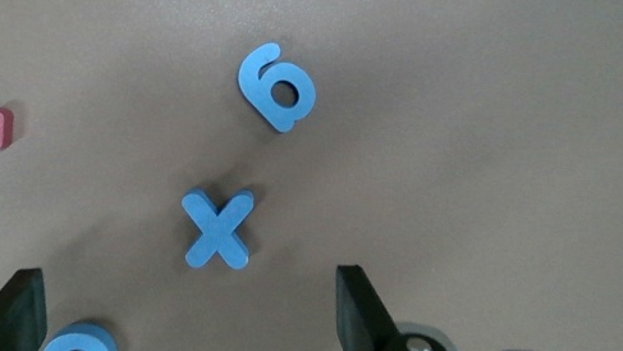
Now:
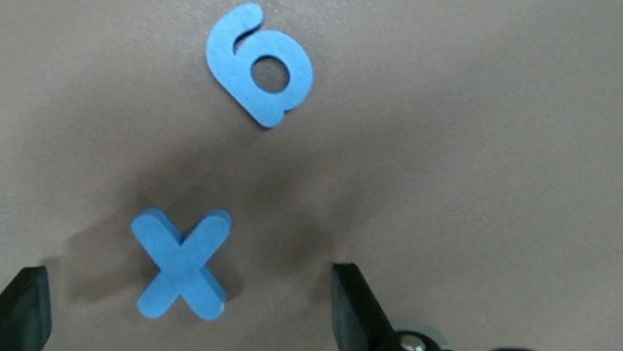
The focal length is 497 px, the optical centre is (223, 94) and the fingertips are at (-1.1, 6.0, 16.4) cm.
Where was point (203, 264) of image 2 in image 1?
[233, 229]
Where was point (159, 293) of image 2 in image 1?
[201, 250]
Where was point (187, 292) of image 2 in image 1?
[221, 249]
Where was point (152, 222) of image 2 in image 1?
[197, 199]
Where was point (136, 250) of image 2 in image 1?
[184, 219]
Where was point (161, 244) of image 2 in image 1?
[203, 214]
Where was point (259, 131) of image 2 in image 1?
[275, 134]
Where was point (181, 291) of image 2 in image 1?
[217, 248]
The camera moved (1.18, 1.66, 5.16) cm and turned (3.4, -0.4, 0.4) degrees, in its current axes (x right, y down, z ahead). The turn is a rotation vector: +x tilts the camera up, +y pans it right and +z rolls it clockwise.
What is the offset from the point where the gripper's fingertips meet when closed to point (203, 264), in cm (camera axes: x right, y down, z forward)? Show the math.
In image 1: (233, 229)
Lens distortion: small
Without the rotation = (233, 229) rotated by (-3.4, 0.4, -0.4) degrees = (238, 261)
Disparity in x = 238 − 203 = 35 px
Pixels from centre = 238 − 223 = 15 px
Depth = (focal length × move right − pixels from centre × move ahead) ÷ disparity = (497 × 1.18 − 15 × 5.16) ÷ 35 = (586.46 − 77.4) ÷ 35 = 509.06 ÷ 35 = 14.5 cm
Right of the camera = (x − centre x) × depth ÷ focal length = (203 − 223) × 14.5 ÷ 497 = -0.6 cm
Down from the camera = (y − centre y) × depth ÷ focal length = (264 − 94) × 14.5 ÷ 497 = 5.0 cm
Offset = (right, down, depth) − fingertips = (-0.6, 5.0, 14.5) − (-1.1, 6.0, 16.4) = (0.5, -1.0, -1.9) cm
Between the fingers? maybe
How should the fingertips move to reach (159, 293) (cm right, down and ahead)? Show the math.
In image 1: (201, 250)
Lens distortion: small
Without the rotation = (201, 250) rotated by (-3.4, 0.4, -0.4) degrees = (205, 283)
Disparity in x = 205 − 159 = 46 px
Pixels from centre = 205 − 223 = -18 px
Depth = (focal length × move right − pixels from centre × move ahead) ÷ disparity = (497 × 1.18 − (-18) × 5.16) ÷ 46 = (586.46 − (-92.88)) ÷ 46 = 679.34 ÷ 46 = 14.8 cm
Right of the camera = (x − centre x) × depth ÷ focal length = (159 − 223) × 14.8 ÷ 497 = -1.9 cm
Down from the camera = (y − centre y) × depth ÷ focal length = (293 − 94) × 14.8 ÷ 497 = 5.9 cm
Offset = (right, down, depth) − fingertips = (-1.9, 5.9, 14.8) − (-1.1, 6.0, 16.4) = (-0.8, -0.1, -1.6) cm
Between the fingers? yes
